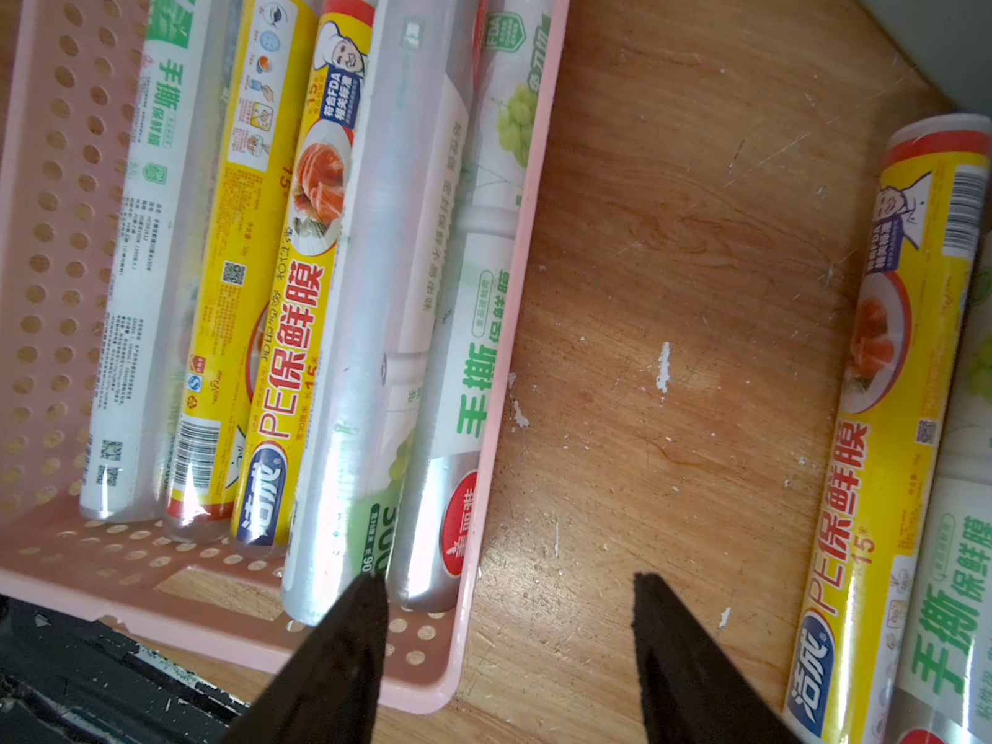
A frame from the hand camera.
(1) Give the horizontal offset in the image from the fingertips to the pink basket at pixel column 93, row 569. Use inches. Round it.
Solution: Left 8 in.
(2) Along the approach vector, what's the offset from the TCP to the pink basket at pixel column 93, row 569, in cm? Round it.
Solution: 8 cm.
